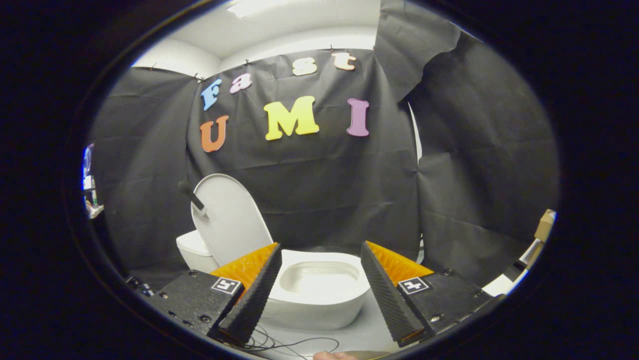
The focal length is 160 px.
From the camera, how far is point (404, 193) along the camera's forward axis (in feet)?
3.080

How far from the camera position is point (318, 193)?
111.4 centimetres

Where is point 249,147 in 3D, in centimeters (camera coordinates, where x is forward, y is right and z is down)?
(109.0, -55.6, -30.2)

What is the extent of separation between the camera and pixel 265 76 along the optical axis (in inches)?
39.48

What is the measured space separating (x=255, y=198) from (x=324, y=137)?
2.369 ft

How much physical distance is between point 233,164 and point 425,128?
135.5cm

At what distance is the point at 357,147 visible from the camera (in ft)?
3.428

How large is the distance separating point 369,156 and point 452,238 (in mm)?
785

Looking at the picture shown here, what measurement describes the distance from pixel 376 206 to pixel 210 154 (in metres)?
1.429

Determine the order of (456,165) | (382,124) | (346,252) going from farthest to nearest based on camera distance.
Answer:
(346,252)
(382,124)
(456,165)

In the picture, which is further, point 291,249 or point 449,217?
point 291,249

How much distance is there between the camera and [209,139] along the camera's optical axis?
108.6 centimetres

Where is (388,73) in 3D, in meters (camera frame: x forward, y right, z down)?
(0.769, 0.438, -0.849)

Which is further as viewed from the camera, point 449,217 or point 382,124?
point 382,124

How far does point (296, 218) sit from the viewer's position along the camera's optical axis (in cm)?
115.4

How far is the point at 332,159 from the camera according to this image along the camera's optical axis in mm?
1069

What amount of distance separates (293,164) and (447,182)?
37.44 inches

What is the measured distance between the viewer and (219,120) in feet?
3.468

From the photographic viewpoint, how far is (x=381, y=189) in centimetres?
104.8

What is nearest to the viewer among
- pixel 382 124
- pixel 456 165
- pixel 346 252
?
pixel 456 165

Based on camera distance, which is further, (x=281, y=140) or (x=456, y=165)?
(x=281, y=140)

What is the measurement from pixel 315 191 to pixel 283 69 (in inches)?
47.44

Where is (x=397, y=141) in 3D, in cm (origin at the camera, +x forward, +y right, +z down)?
(92.0, 46.5, -29.7)
